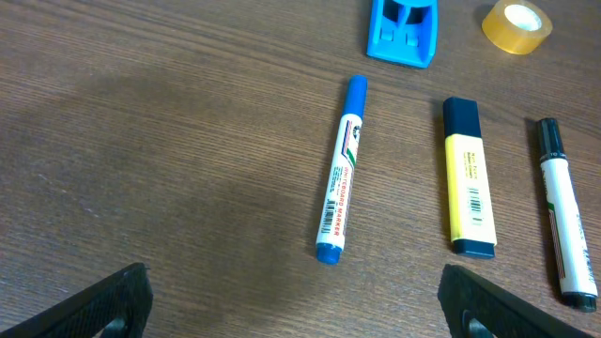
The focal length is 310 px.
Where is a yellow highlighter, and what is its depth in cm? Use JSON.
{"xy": [468, 178], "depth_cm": 19.8}
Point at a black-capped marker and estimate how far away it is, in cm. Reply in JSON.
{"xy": [562, 221], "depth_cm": 19.6}
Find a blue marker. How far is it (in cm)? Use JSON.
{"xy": [341, 169], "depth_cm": 19.1}
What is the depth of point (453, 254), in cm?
19.0
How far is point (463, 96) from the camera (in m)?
0.253
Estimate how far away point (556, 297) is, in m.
0.185
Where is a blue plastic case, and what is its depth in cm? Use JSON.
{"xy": [404, 28], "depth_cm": 26.9}
